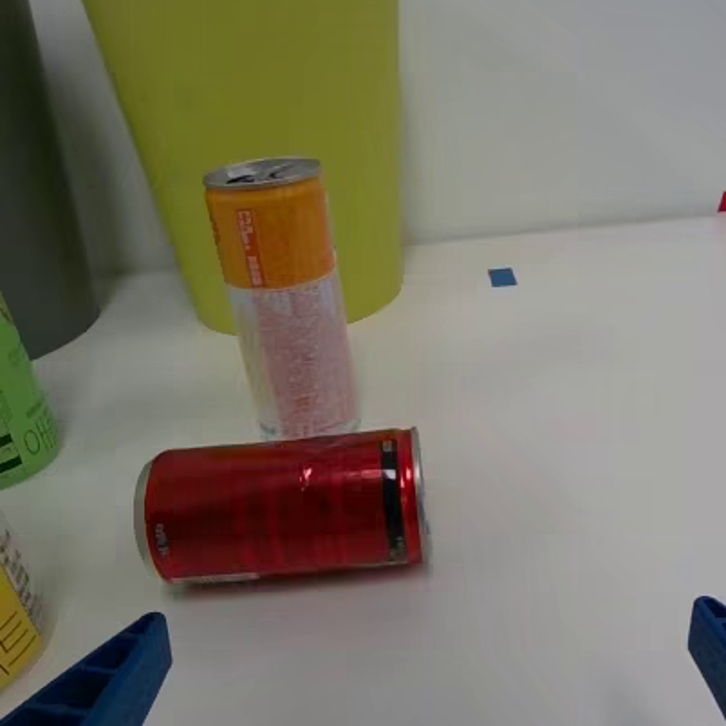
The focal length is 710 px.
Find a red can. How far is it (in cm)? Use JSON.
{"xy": [369, 497], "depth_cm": 24.7}
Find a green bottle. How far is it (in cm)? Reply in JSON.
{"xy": [27, 432], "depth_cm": 35.0}
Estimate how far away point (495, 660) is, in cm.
24.2
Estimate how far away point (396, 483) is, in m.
0.248
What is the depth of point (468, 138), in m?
0.595
